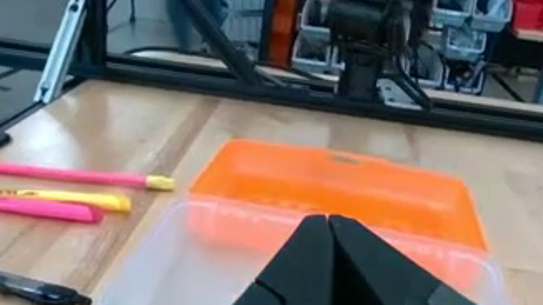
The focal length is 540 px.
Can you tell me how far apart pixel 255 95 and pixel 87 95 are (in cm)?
20.8

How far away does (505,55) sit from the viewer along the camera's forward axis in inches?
94.31

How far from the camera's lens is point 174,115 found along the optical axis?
2.058 ft

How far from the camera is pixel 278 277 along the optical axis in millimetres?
76

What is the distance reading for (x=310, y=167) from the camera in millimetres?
486

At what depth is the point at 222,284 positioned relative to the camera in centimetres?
34.5

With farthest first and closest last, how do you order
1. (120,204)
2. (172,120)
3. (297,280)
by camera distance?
(172,120)
(120,204)
(297,280)

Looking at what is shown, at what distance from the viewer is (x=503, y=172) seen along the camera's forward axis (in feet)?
1.887

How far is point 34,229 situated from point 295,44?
1.974 m

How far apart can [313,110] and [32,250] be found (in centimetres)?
41.1

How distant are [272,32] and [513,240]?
6.671 ft

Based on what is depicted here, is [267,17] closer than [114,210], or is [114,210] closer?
[114,210]

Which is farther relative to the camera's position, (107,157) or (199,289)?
(107,157)

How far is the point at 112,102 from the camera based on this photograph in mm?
645

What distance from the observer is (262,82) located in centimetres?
70.6

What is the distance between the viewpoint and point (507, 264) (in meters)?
0.412

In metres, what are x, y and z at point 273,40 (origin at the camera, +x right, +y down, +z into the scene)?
(0.012, -0.493, 2.380)

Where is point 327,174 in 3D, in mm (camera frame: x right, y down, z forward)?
(50, 19, 484)

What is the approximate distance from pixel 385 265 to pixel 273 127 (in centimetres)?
54.9

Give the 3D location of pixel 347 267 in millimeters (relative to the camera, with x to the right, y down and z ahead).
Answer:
(12, 18, 84)

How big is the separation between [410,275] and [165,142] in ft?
1.628

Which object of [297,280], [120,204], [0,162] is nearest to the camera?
[297,280]

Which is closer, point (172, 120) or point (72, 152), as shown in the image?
point (72, 152)
